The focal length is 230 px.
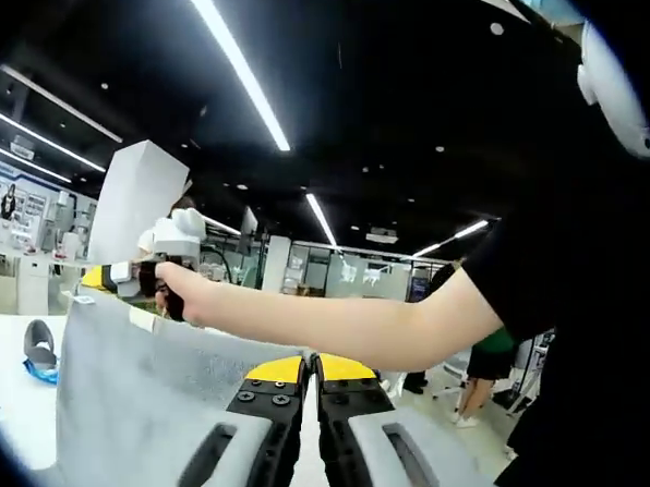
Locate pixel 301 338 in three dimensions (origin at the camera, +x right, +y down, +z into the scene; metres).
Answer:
(-0.021, 0.088, 0.200)

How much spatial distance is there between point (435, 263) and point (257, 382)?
5.793m

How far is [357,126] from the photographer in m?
2.384

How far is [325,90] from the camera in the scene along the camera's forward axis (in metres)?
1.918

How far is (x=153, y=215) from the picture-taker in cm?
266.1

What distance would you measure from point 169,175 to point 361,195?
3.181 meters

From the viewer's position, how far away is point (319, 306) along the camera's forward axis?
0.211 metres

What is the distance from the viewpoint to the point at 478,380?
4.408ft

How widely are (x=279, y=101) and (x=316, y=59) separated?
68.8 cm

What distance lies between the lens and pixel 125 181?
7.341 ft

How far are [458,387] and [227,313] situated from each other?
2.624m

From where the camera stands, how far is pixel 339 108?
213.2cm

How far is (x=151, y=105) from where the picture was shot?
189.3 centimetres

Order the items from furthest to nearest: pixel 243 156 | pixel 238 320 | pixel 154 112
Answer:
1. pixel 243 156
2. pixel 154 112
3. pixel 238 320

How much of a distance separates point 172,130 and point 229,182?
1.571m

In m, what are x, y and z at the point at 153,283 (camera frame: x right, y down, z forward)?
(-0.203, 0.046, 0.215)

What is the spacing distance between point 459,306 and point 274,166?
3.513 meters

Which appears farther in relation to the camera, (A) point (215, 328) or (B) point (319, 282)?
(B) point (319, 282)

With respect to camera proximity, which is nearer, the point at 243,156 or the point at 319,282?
the point at 243,156

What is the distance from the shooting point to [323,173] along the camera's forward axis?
3.418 metres

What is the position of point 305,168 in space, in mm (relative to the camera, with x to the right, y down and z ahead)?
(-283, -1131, 3335)

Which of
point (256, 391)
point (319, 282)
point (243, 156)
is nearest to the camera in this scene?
point (256, 391)

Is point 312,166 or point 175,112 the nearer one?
point 175,112
